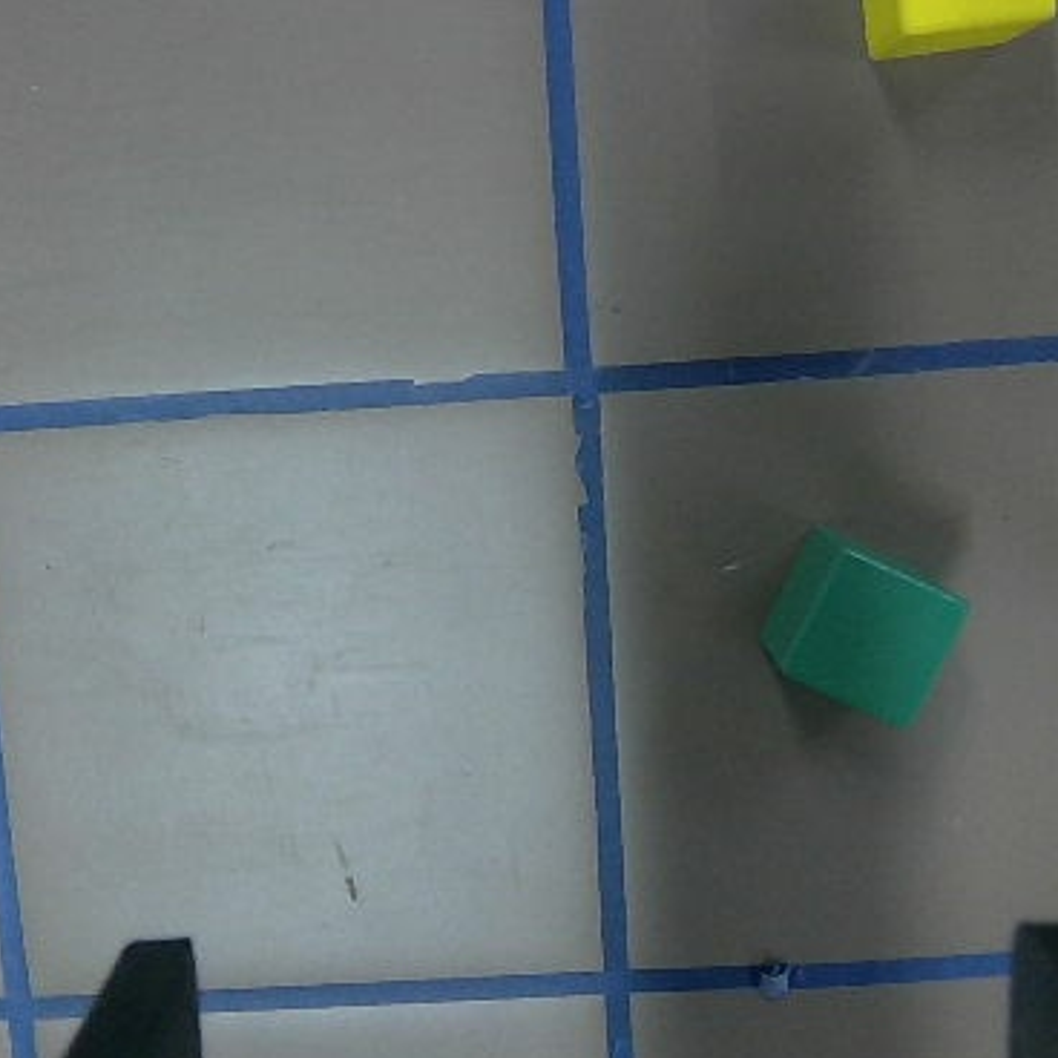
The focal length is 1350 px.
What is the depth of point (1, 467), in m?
0.516
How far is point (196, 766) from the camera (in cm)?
54.0
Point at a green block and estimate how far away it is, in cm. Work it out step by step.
Location: (863, 633)
Opposite edges: (783, 591), (937, 668)
Apparent span = sqrt((937 - 783)^2 + (668 - 591)^2) = 172 px
Actual span ≈ 6.0 cm
Depth = focal length * actual span / apparent span = 1350 * 6.0 / 172 = 47.1 cm
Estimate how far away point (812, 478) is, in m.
0.508
